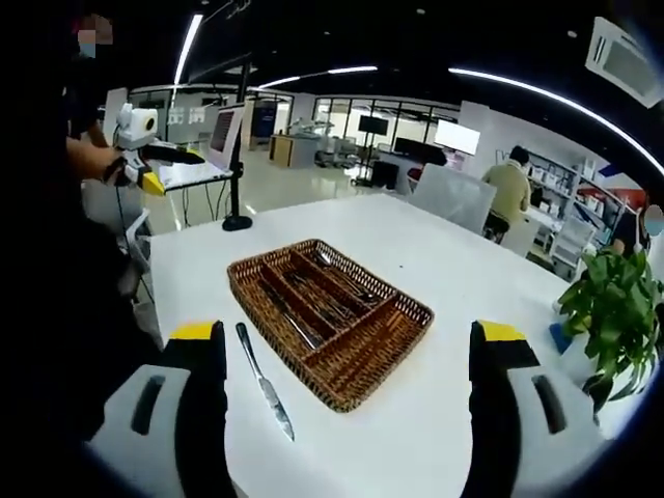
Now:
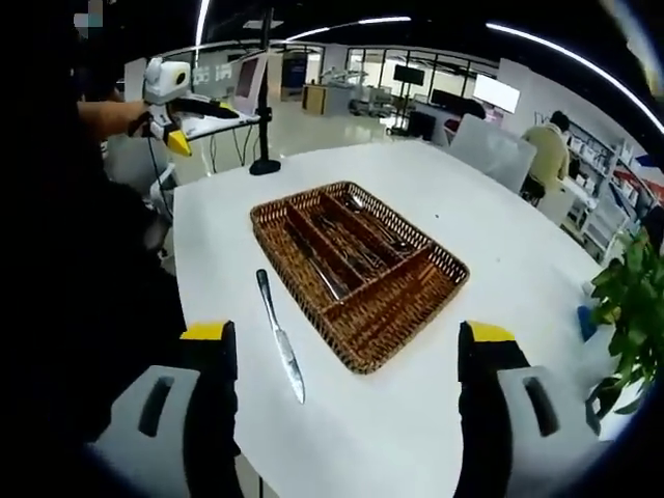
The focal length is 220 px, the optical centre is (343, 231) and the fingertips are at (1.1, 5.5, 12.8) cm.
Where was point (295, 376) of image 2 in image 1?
[282, 418]
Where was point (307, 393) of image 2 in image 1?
[295, 432]
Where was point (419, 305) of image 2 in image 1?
[390, 349]
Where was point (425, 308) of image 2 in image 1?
[395, 351]
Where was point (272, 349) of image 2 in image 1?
[257, 395]
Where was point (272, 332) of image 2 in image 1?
[255, 380]
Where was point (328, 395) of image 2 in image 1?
[314, 433]
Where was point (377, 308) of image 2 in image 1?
[351, 355]
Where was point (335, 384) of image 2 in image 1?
[319, 424]
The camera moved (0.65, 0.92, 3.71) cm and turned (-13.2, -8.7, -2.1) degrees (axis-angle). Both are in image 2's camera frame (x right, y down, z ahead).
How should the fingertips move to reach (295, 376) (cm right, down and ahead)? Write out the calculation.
Same point in image 1: (282, 418)
Lens distortion: too large to triangulate
Depth by eye ≈ 22.4 cm
Right of the camera ≈ -5.9 cm
Down from the camera ≈ 17.9 cm
Offset = (right, down, depth) - fingertips = (-5.9, 17.9, 22.4) - (1.1, 5.5, 12.8) = (-7.0, 12.4, 9.6) cm
Between the fingers? no
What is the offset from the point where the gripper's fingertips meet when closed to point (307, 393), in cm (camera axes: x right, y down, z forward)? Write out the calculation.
Same point in image 1: (295, 432)
Lens distortion: too large to triangulate
Depth by eye ≈ 20.8 cm
Right of the camera ≈ -4.3 cm
Down from the camera ≈ 19.5 cm
Offset = (right, down, depth) - fingertips = (-4.3, 19.5, 20.8) - (1.1, 5.5, 12.8) = (-5.4, 14.0, 8.0) cm
Between the fingers? no
